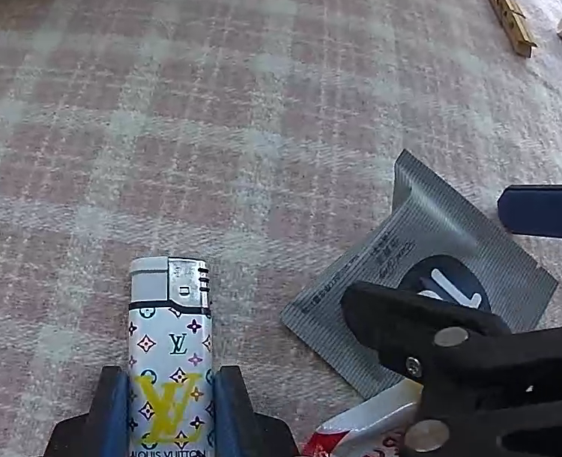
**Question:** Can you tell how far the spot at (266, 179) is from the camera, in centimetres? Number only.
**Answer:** 15.3

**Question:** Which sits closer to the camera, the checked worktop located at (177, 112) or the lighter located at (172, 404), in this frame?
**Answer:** lighter

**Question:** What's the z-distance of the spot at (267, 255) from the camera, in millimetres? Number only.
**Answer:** 142

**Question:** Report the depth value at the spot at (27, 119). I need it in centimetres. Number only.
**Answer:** 14.3

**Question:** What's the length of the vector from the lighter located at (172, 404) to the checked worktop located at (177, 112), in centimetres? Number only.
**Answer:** 9.9

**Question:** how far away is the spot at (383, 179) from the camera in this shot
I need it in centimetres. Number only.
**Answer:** 16.3

